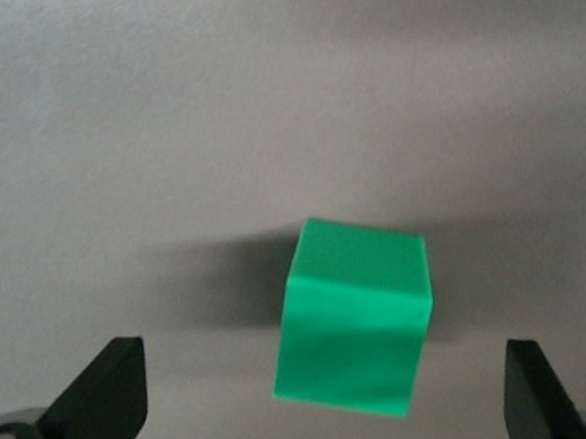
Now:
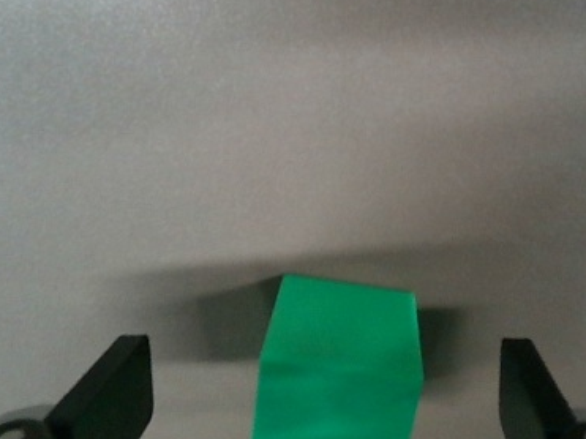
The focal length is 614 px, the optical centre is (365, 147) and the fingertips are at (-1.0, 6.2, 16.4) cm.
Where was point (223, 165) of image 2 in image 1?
[250, 145]
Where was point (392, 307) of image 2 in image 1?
[403, 247]
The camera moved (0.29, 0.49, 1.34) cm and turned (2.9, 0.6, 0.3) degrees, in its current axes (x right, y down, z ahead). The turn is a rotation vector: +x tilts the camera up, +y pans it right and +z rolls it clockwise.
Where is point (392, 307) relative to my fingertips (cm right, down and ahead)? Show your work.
Same point in image 1: (403, 247)
Lens distortion: too large to triangulate
Depth ≈ 14.7 cm
Right of the camera = (x - centre x) * depth / focal length = (392 - 365) * 14.7 / 614 = 0.6 cm
Down from the camera = (y - centre y) * depth / focal length = (307 - 147) * 14.7 / 614 = 3.8 cm
Offset = (right, down, depth) - fingertips = (0.6, 3.8, 14.7) - (-1.0, 6.2, 16.4) = (1.6, -2.4, -1.7) cm
Between the fingers? no
